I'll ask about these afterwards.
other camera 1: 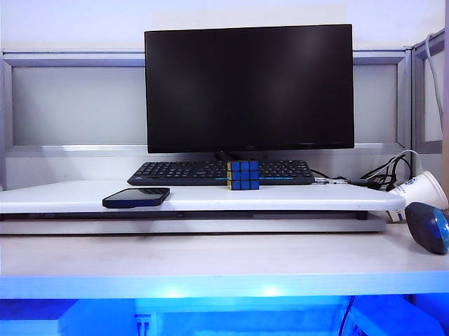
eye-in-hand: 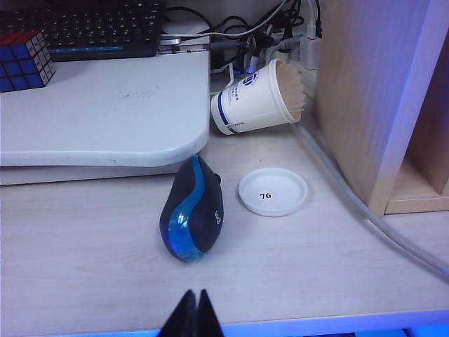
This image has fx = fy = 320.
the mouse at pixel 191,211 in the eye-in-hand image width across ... 50 millimetres
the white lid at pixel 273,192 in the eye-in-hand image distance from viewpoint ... 324 millimetres
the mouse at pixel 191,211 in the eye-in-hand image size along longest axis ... 81 millimetres
